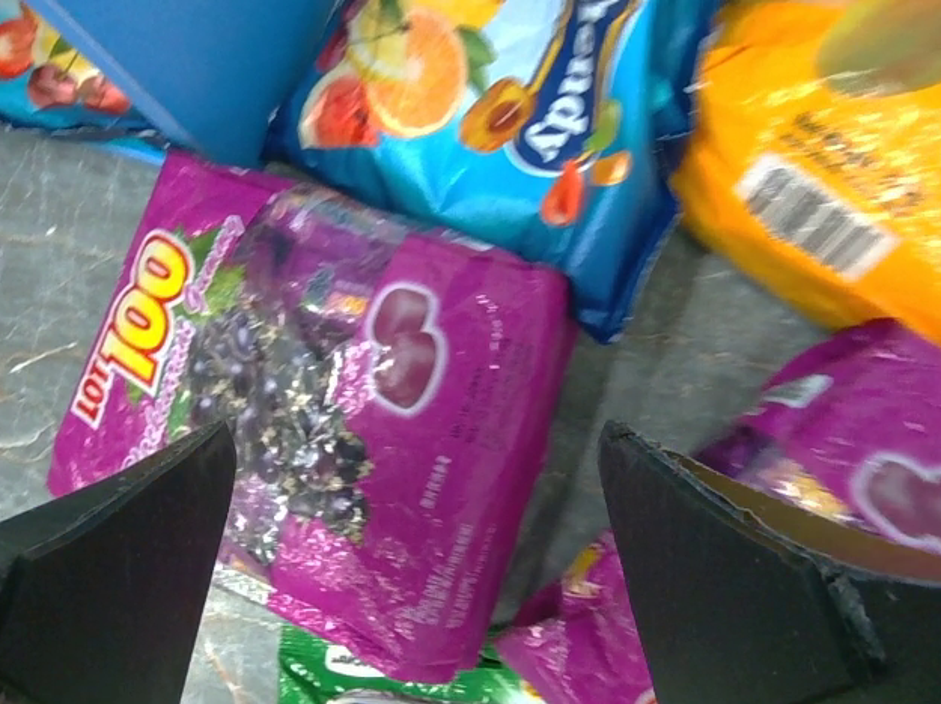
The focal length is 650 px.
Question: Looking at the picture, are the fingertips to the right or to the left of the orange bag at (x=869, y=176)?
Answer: Left.

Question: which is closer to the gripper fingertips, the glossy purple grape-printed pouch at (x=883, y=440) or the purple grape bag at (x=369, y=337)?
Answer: The purple grape bag.

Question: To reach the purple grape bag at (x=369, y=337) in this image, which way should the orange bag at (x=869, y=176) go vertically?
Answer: Down.

